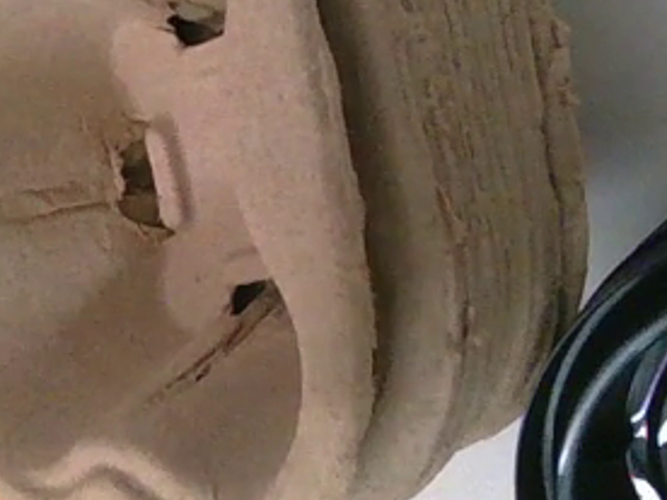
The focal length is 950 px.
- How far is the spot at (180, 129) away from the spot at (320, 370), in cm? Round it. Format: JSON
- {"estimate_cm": 8}
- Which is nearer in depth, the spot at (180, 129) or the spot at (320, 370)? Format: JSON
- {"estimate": "spot at (320, 370)"}
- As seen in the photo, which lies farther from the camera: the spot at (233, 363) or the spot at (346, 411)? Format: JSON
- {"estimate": "spot at (233, 363)"}
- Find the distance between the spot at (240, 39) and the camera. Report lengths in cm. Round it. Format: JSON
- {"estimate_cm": 10}
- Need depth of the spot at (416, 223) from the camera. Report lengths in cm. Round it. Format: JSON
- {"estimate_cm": 10}
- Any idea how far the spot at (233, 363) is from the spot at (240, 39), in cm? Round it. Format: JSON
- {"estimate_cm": 6}
